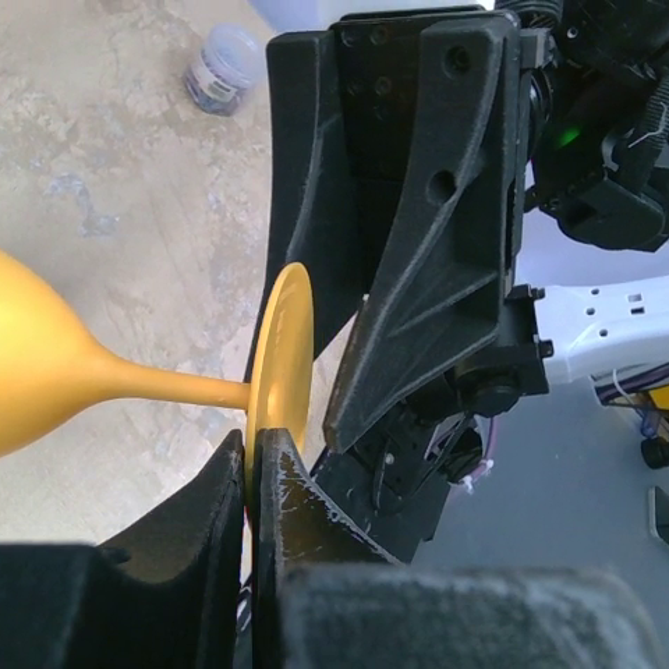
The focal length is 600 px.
1. distance from camera to the small bottle located at (226, 70)? Answer in a sentence.
It's about 0.52 m away.
2. how big is the small bottle located at (226, 70) lengthwise
Tell me briefly.
around 0.08 m
3. Confirm or deny: the small bottle located at (226, 70) is wider than 0.021 m.
yes
